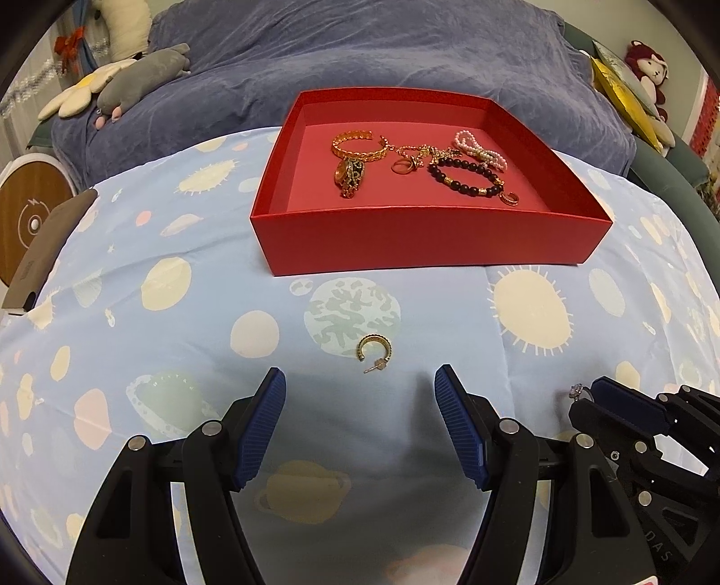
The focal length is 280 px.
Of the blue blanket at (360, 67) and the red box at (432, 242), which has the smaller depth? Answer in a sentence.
Comparing the blue blanket at (360, 67) with the red box at (432, 242), the nearer to the camera is the red box.
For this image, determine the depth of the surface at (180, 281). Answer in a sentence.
The camera is separated from the surface at (180, 281) by 6.5 inches.
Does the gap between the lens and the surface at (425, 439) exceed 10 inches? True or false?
false
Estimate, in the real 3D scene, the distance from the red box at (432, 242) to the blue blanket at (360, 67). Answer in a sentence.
The distance of the red box at (432, 242) from the blue blanket at (360, 67) is about 27.2 inches.
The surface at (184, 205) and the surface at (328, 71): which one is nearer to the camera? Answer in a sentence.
The surface at (184, 205) and the surface at (328, 71) differ in depth, and the closer of them is the surface at (184, 205).
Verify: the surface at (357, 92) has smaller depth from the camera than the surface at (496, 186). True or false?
false
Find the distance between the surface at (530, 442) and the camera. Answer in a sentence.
The distance from the camera to the surface at (530, 442) is 2.5 inches.
